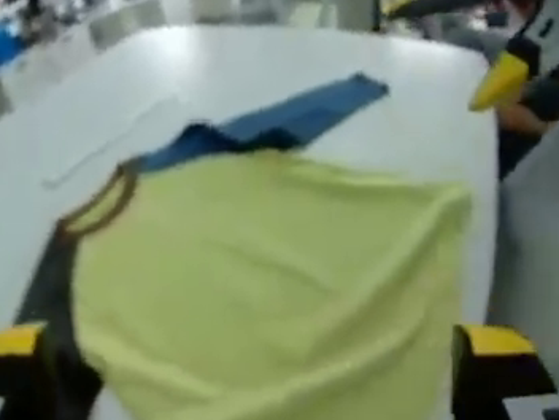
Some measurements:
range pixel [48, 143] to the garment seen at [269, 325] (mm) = 566
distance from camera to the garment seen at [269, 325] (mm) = 265
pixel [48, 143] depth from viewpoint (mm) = 541
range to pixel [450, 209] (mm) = 330
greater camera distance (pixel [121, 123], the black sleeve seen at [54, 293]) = pixel [121, 123]
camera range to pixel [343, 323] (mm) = 258
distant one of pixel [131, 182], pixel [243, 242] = pixel [131, 182]
